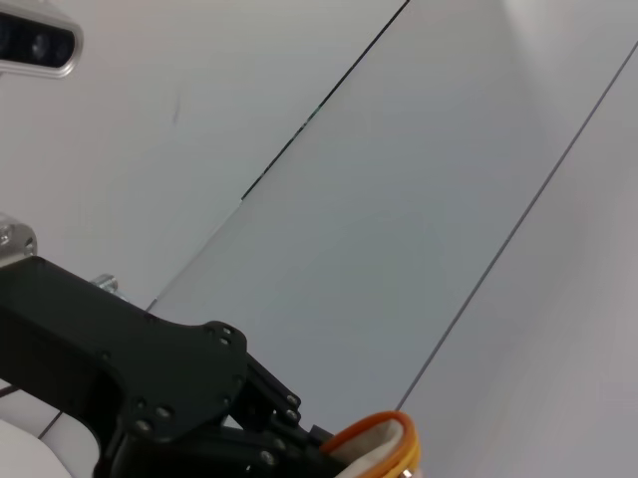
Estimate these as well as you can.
- point (494, 221) range from camera (cm): 67.0
- viewer distance to point (474, 33) (cm): 88.2
- estimated depth of point (241, 31) (cm): 82.0
- further back: point (17, 437) or point (249, 103): point (249, 103)
- distance between point (494, 221) and point (190, 396) (cm): 54.4
